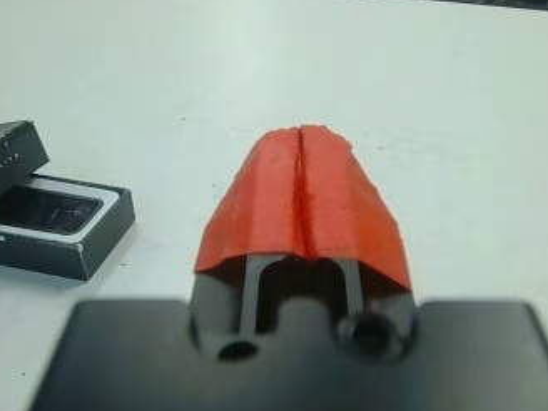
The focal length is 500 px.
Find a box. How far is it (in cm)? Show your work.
Location: (57, 228)
Opposite edges: (7, 265), (19, 186)
Apparent size = sqrt((19 - 7)**2 + (265 - 186)**2) = 80 px
Actual size ~ 4.1 cm
Depth = focal length * actual size / apparent size = 500 * 4.1 / 80 = 25.6 cm
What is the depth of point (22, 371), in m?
0.20
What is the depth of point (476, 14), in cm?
60.2
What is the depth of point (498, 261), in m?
0.26
